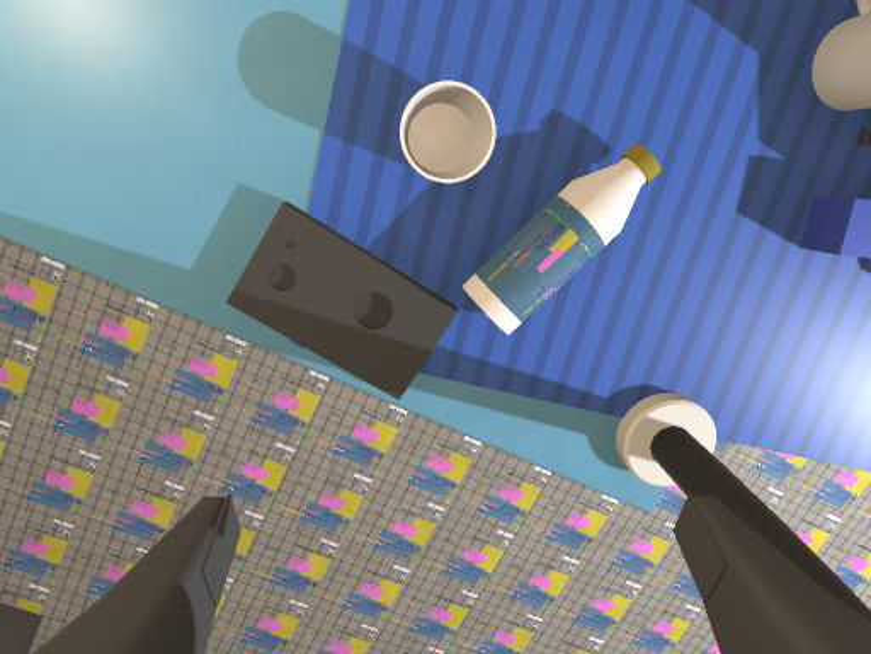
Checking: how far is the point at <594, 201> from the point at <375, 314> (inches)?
7.9in
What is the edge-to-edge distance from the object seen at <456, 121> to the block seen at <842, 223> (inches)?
11.7in
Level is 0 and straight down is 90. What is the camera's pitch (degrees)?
74°
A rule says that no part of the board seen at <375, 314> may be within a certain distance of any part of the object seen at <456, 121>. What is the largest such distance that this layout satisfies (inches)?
3.1in
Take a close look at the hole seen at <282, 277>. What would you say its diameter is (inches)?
0.9in
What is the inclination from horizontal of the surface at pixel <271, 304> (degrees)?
0°
